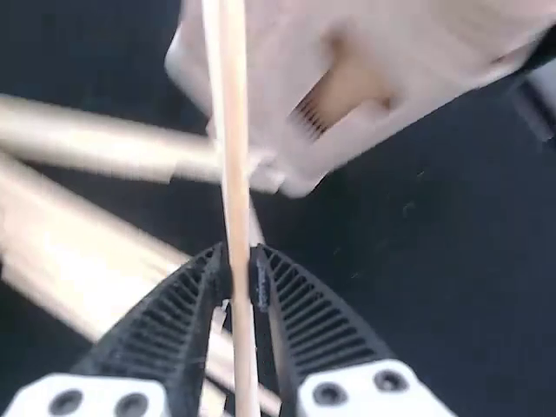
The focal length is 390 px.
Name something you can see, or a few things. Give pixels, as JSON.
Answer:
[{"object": "single pale wooden chopstick", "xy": [227, 131]}, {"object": "beige perforated plastic basket", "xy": [391, 51]}]

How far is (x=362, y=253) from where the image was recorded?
0.30m

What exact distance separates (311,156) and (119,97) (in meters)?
0.13

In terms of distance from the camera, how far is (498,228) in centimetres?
34.9

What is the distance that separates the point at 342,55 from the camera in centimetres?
18.2

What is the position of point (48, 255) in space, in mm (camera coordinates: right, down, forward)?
(-129, 30, 227)

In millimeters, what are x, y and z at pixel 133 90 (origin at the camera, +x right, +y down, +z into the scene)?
(-94, -75, 266)

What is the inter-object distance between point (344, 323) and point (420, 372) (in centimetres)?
23.3

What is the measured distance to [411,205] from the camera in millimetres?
323

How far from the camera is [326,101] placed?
0.694 feet

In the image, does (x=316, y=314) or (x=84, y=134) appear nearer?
(x=316, y=314)

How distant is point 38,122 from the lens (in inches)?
9.48

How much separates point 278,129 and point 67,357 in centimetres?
17.9

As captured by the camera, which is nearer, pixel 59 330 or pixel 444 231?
pixel 59 330

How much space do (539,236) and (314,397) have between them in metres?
0.37

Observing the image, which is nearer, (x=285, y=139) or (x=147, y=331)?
(x=147, y=331)

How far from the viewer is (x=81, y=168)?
24.3 cm

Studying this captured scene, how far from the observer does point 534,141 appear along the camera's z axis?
1.300 ft
